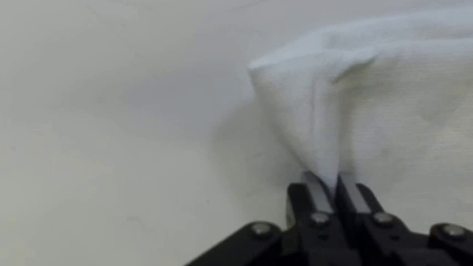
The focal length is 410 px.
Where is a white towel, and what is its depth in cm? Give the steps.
Pixel: (444, 102)
Endpoints: (428, 12), (428, 212)
Size in pixels = 212 - 12 = 200 px
Physical size ≈ 7.8 cm
Depth = focal length × physical size / size in pixels = 410 × 7.8 / 200 = 16.0 cm
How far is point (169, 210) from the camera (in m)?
0.177
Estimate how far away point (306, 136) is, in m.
0.158
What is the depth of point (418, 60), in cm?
15.1
